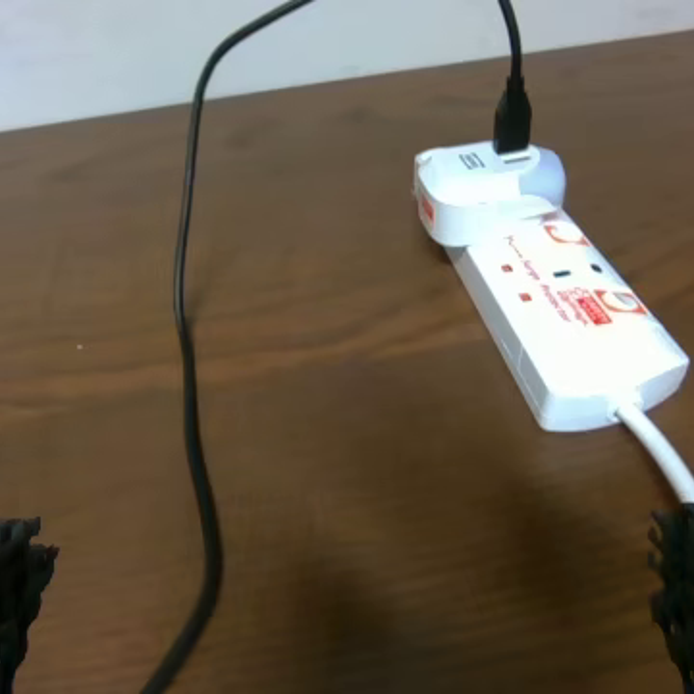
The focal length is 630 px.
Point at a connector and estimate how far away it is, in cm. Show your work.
Location: (513, 118)
Opposite edges: (510, 152), (516, 75)
Span in the image = sqrt((516 - 510)**2 + (152 - 75)**2) = 77 px
Real span ~ 3.5 cm
Depth = focal length * real span / span in the image = 630 * 3.5 / 77 = 28.6 cm
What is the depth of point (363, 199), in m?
0.40
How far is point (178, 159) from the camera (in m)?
0.47
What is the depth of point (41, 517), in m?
0.25
